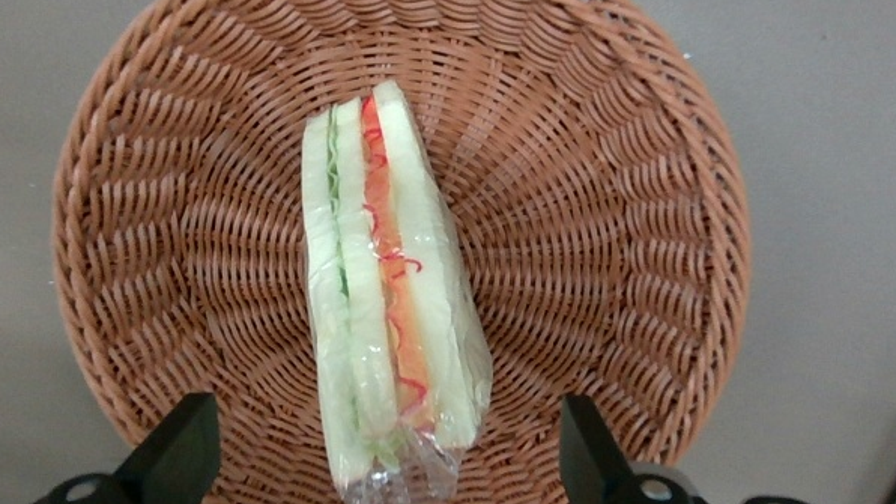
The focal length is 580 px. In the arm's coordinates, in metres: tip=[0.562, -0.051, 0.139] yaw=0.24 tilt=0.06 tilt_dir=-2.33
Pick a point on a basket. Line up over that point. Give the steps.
Basket: at (578, 145)
Spot straight below the gripper: (401, 372)
Offset right in the picture ≈ 0.072 m
Offset up in the picture ≈ 0.063 m
Picture right, in the arm's axes = (cos(yaw), sin(yaw)) = (cos(0.24), sin(0.24)) = (0.971, 0.238)
Picture up, in the arm's axes = (-sin(yaw), cos(yaw)) = (-0.238, 0.971)
Move = offset right * picture right + offset up * picture up = 0.072 * (0.971, 0.238) + 0.063 * (-0.238, 0.971) = (0.055, 0.078) m
Target = tip + move = (0.562, -0.051) + (0.055, 0.078) = (0.617, 0.027) m
Length of the move = sqrt(0.055^2 + 0.078^2) = 0.095 m
Lined up before moving (within 0.02 m)? 0.095 >= 0.02, so no
